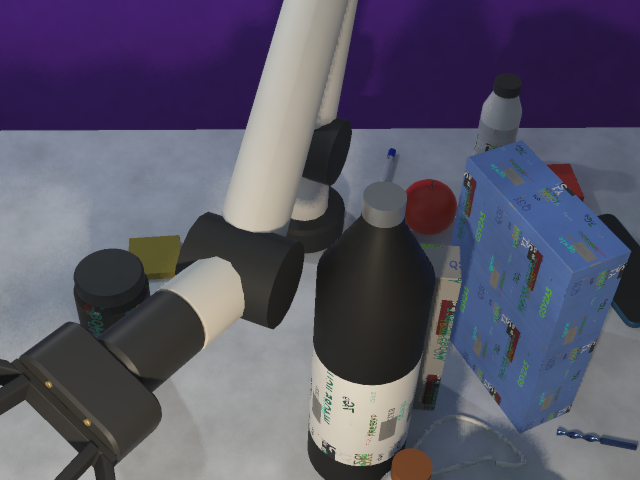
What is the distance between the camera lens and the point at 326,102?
945mm

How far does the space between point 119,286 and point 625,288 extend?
20.86 inches

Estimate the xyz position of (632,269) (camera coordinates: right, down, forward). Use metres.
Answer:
(0.336, 0.032, 1.036)

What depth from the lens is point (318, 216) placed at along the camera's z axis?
1.035 meters

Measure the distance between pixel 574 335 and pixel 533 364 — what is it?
0.046 meters

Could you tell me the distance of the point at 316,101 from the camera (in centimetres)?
76.6

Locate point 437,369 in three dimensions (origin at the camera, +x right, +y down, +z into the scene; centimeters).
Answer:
(10.5, 11.6, 86.1)

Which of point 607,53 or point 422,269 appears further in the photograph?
point 607,53

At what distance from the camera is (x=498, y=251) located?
828mm

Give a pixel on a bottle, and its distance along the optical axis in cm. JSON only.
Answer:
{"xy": [500, 114], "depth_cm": 107.4}

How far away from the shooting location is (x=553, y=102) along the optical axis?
55.27 inches

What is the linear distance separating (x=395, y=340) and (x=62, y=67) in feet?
2.616

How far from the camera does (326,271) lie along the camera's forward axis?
696mm

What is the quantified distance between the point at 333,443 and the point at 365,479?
55mm

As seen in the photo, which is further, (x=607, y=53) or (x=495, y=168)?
(x=607, y=53)

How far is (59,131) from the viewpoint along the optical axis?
3.853ft

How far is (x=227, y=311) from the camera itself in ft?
2.227

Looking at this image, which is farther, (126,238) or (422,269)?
(126,238)
